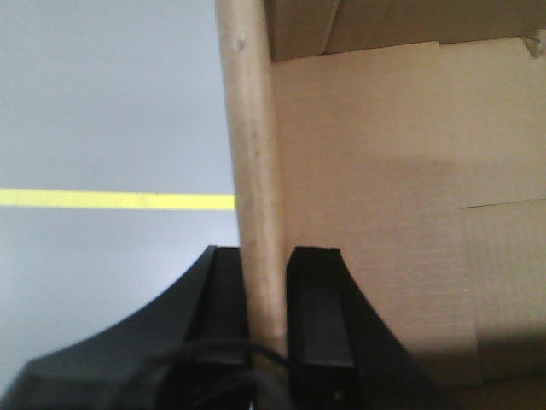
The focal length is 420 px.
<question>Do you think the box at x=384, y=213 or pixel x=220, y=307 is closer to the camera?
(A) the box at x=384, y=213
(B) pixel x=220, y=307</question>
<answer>(B) pixel x=220, y=307</answer>
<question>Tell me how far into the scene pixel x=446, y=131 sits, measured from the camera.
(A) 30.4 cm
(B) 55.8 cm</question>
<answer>(A) 30.4 cm</answer>
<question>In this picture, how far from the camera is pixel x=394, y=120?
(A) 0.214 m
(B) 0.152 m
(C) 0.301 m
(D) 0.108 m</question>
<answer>(C) 0.301 m</answer>
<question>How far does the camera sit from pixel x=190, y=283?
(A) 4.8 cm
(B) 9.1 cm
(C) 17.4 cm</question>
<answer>(B) 9.1 cm</answer>
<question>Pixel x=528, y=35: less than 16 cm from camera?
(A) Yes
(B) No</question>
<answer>(B) No</answer>
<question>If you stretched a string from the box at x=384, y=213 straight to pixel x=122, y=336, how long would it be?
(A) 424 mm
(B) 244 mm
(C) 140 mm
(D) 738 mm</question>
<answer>(B) 244 mm</answer>
